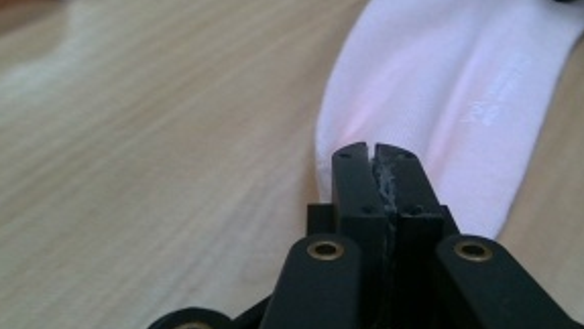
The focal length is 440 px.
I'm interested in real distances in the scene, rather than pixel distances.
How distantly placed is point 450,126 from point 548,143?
46 millimetres

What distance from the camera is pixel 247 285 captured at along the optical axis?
0.366ft

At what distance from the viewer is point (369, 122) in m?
0.12

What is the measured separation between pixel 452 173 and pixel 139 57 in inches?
4.13

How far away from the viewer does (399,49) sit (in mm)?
143

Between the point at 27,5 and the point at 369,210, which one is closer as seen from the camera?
the point at 369,210

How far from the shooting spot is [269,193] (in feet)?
0.41

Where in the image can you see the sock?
(450, 74)

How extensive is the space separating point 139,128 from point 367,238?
0.08 metres

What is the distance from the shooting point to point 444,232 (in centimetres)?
7.6

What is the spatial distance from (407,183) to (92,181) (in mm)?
85

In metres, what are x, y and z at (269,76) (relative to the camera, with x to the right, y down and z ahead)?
(-0.007, -0.029, 0.150)

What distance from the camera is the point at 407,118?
121 mm

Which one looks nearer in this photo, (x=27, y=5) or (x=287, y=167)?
(x=287, y=167)

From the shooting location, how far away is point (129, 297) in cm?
10.8

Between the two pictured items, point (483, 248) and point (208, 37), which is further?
point (208, 37)

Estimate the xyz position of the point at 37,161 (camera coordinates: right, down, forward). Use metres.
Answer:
(-0.068, -0.001, 0.125)

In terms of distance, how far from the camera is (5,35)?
0.15 metres
